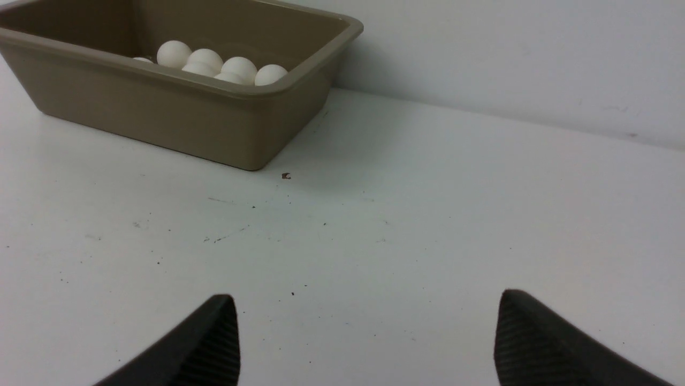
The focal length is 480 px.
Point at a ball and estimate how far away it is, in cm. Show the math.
Pixel: (174, 52)
Opposite edges: (157, 51), (188, 56)
Size in the image = √((188 - 157)² + (56 - 51)²) = 31 px
Physical size ≈ 3.6 cm
Distance = focal length · physical size / size in the image = 480 · 3.6 / 31 = 55.7 cm
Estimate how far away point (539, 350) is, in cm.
9.5
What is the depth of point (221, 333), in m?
0.103
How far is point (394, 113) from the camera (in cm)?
54.7
